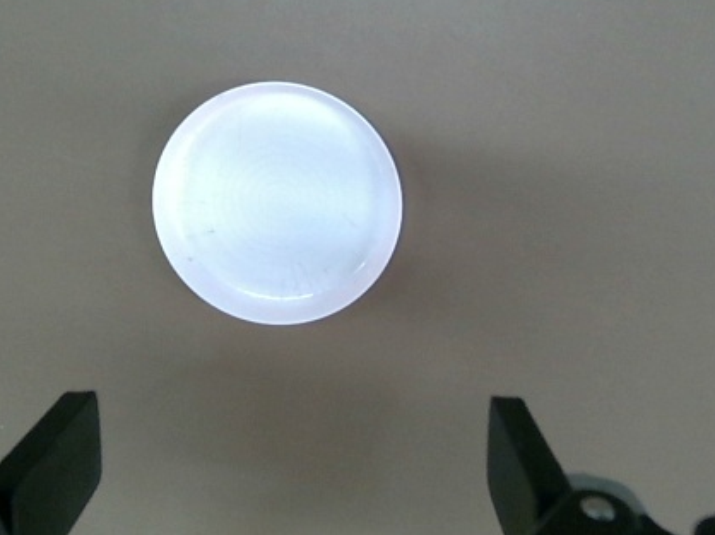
(1) Can you confirm the pink plate at (x=276, y=202) lies to the right of the end effector? Answer yes or no.
Solution: No.
